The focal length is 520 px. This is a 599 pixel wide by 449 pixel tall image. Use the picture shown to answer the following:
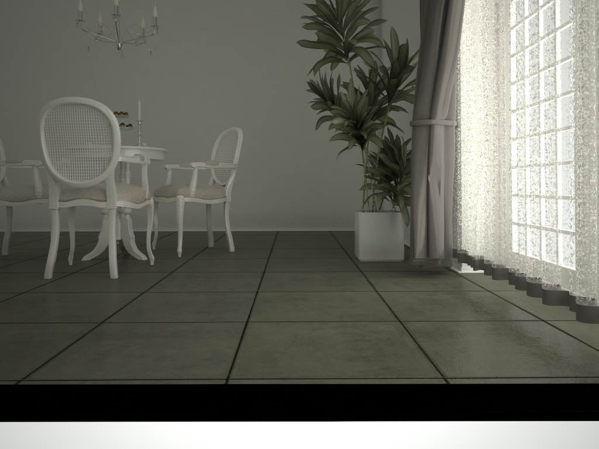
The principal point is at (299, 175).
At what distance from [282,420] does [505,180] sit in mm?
1600

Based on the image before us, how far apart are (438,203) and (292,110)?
347 cm

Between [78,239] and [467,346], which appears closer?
[467,346]

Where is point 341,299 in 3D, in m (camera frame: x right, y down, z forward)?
(0.21, 0.60, 2.50)

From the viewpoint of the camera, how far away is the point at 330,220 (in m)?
6.26

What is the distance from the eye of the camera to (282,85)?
6284mm

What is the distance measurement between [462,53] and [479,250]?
1.15 metres

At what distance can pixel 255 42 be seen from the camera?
6.29m

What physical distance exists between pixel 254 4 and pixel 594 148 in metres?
5.25

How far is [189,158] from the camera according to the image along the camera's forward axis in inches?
246

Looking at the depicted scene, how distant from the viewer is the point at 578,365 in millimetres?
1573

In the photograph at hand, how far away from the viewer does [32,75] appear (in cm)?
625

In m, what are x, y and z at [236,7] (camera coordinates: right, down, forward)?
(-0.77, -2.05, 6.29)

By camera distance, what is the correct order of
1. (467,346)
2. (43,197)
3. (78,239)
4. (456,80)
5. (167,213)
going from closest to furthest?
(467,346), (456,80), (43,197), (78,239), (167,213)

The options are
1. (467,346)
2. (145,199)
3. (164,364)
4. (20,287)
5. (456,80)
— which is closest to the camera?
(164,364)

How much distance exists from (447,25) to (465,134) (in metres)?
0.64

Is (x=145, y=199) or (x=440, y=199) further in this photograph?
(x=145, y=199)

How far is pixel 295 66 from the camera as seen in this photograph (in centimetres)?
629

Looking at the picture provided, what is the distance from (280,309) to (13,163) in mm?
2493

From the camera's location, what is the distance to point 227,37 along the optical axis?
6.29 metres

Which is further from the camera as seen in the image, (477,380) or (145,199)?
(145,199)

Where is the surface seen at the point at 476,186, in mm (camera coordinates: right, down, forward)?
(971, 58, 2834)

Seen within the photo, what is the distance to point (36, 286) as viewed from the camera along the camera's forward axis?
9.23 ft
